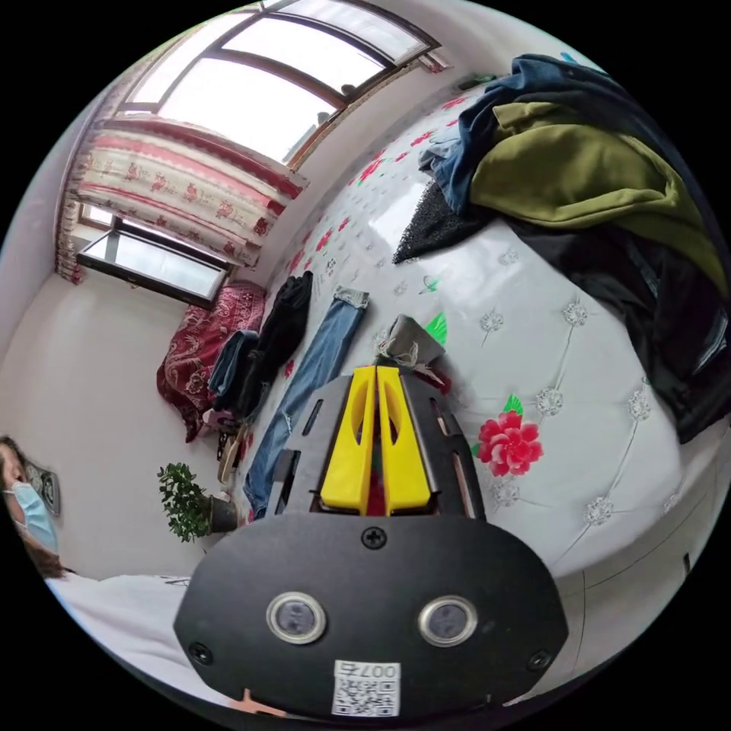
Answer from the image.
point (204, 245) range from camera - 1253 mm.
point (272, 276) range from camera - 1704 mm.
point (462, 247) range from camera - 361 mm.
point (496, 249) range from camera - 303 mm.
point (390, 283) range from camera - 498 mm.
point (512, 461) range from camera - 218 mm.
